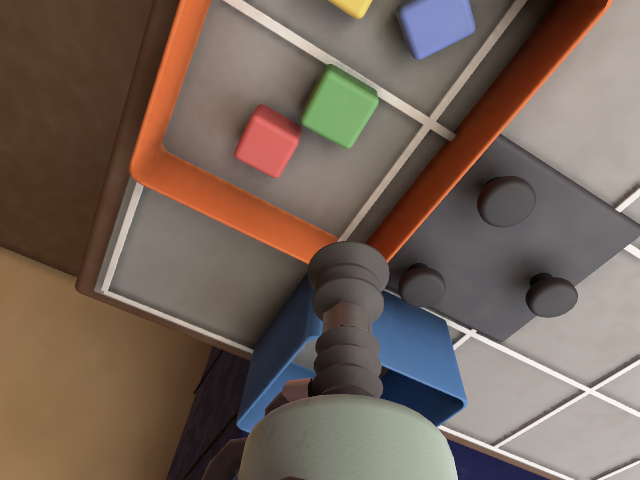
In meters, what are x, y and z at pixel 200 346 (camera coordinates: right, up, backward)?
(-0.418, -0.373, -1.418)

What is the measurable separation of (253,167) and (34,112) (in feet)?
3.517

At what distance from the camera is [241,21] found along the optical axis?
0.243 m

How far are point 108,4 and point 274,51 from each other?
0.869 metres

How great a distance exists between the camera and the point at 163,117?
10.48 inches

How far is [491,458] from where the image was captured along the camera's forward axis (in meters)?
0.779

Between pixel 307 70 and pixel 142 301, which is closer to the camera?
pixel 307 70

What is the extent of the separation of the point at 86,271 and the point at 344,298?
345 millimetres

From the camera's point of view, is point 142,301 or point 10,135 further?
point 10,135

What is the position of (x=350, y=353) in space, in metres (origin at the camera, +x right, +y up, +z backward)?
(0.007, -0.026, -0.091)

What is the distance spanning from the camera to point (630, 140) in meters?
0.270

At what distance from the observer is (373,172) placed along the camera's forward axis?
294 mm

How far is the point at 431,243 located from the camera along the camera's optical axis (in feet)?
1.041

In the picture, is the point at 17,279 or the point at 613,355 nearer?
the point at 613,355

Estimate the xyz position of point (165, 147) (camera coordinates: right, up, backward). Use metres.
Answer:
(-0.112, 0.067, -0.293)

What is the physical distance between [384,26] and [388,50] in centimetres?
1.4

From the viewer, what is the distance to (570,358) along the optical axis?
15.55 inches

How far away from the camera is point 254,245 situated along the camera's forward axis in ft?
1.112

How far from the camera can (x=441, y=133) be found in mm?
271

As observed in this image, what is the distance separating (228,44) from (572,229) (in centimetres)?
27.5

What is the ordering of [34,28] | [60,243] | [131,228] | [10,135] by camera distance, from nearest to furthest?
[131,228] → [34,28] → [10,135] → [60,243]

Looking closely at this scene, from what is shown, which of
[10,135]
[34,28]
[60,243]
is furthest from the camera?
[60,243]

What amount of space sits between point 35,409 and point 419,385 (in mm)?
1105
